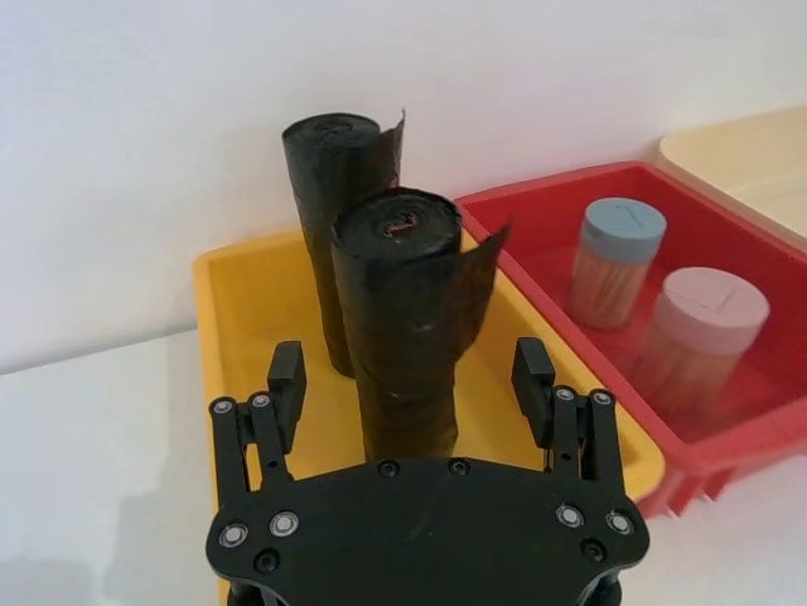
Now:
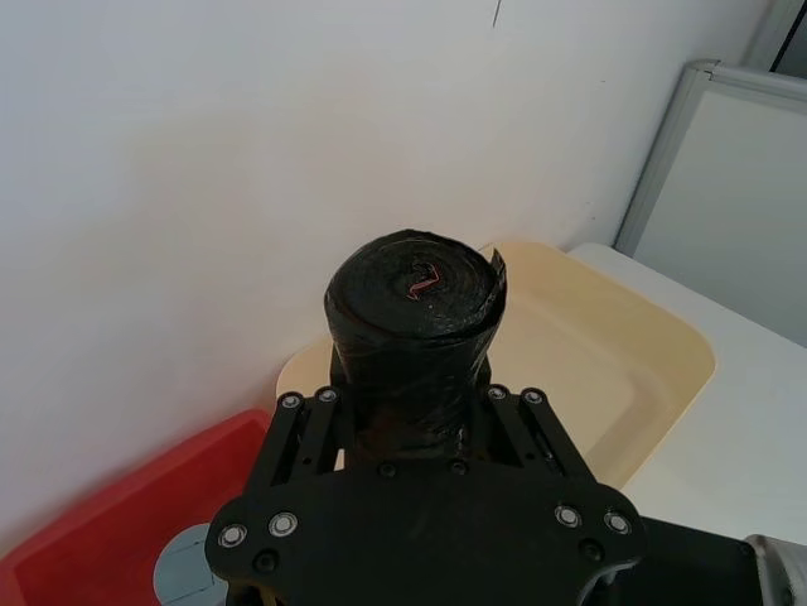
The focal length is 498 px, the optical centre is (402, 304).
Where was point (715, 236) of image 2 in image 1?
out of view
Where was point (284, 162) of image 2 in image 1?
out of view
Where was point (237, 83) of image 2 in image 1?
out of view
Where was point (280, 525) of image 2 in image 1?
on the gripper
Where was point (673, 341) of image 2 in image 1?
out of view
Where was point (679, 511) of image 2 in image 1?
out of view
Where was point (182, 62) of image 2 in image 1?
out of view
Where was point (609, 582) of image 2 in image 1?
on the gripper
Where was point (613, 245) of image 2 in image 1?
out of view
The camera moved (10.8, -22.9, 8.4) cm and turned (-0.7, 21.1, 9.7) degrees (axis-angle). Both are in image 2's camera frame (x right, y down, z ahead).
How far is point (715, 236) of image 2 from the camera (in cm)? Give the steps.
Same point in image 1: out of view, so can't triangulate
Depth ≈ 75.4 cm
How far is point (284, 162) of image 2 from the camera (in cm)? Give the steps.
Same point in image 1: out of view, so can't triangulate
Depth ≈ 31.1 cm
